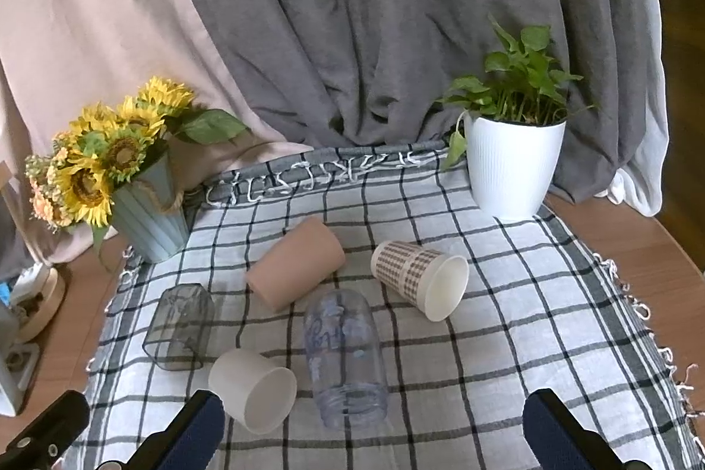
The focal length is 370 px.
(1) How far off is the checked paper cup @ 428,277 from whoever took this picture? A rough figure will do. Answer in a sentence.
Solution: The depth is 36 cm.
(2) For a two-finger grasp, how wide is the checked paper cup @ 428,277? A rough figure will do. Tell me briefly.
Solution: 6 cm wide.
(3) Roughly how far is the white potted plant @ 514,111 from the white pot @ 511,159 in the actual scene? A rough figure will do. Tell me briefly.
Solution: Looks like 8 cm.
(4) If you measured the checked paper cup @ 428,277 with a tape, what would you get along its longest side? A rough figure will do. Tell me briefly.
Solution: Best guess, 11 cm.
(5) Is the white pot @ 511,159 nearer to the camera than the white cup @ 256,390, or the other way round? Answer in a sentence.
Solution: The white cup is closer to the camera.
